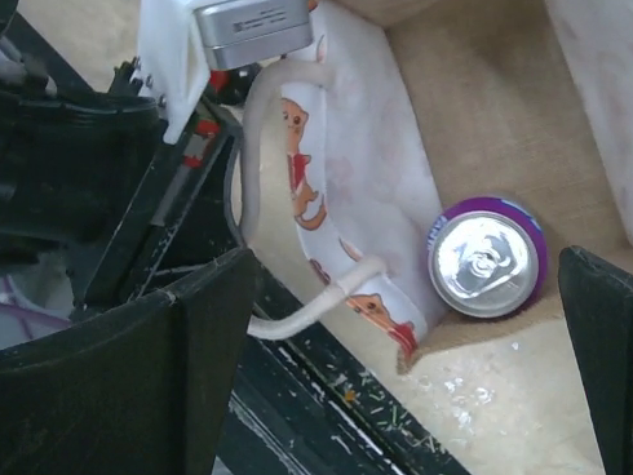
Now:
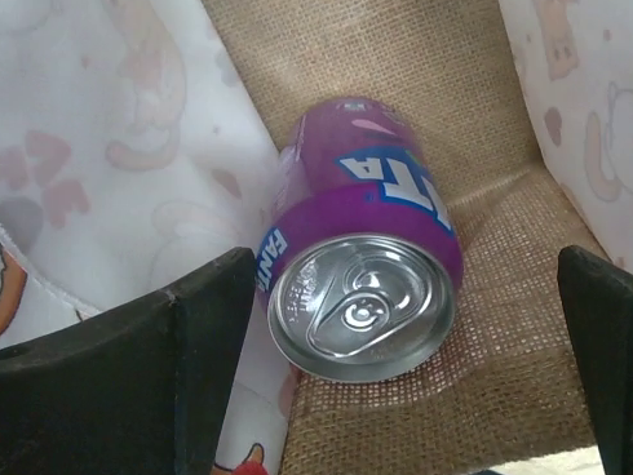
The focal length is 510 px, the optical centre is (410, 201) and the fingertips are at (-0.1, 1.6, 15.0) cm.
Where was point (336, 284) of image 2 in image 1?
[469, 245]
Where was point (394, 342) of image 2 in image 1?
[500, 294]
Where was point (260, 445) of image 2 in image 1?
[412, 323]
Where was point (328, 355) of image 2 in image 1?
[460, 293]
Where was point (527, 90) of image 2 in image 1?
[612, 186]
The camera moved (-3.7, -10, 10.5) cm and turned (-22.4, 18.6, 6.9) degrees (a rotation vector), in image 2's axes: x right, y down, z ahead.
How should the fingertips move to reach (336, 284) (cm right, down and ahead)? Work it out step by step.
In image 1: (469, 245)
Lens distortion: small
Corrected for the turn = (469, 245) rotated by (22.4, -18.6, -6.9) degrees = (291, 41)
Disparity in y = 41 − 284 = -243 px
Pixels from centre = 41 − 201 = -160 px
Depth = (focal length × move down − pixels from centre × move ahead) / disparity = (510 × (-10) − (-160) × 10.5) / (-243) = (-5100 − (-1680)) / (-243) = -3420 / (-243) = 14.1 cm
Right of the camera = (x − centre x) × depth / focal length = (336 − 410) × 14.1 / 510 = -2.0 cm
Down from the camera = (y − centre y) × depth / focal length = (284 − 201) × 14.1 / 510 = 2.3 cm
From the fingertips = (right, down, depth) − fingertips = (-2.0, 2.3, 14.1) − (-0.1, 1.6, 15.0) = (-1.9, 0.7, -0.9) cm
Between the fingers? yes
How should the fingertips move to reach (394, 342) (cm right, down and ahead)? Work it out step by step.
In image 1: (500, 294)
Lens distortion: small
Corrected for the turn = (500, 294) rotated by (22.4, -18.6, -6.9) degrees = (329, 89)
Disparity in y = 89 − 342 = -253 px
Pixels from centre = 89 − 201 = -112 px
Depth = (focal length × move down − pixels from centre × move ahead) / disparity = (510 × (-10) − (-112) × 10.5) / (-253) = (-5100 − (-1176)) / (-253) = -3924 / (-253) = 15.5 cm
Right of the camera = (x − centre x) × depth / focal length = (394 − 410) × 15.5 / 510 = -0.5 cm
Down from the camera = (y − centre y) × depth / focal length = (342 − 201) × 15.5 / 510 = 4.3 cm
From the fingertips = (right, down, depth) − fingertips = (-0.5, 4.3, 15.5) − (-0.1, 1.6, 15.0) = (-0.4, 2.7, 0.5) cm
Between the fingers? no
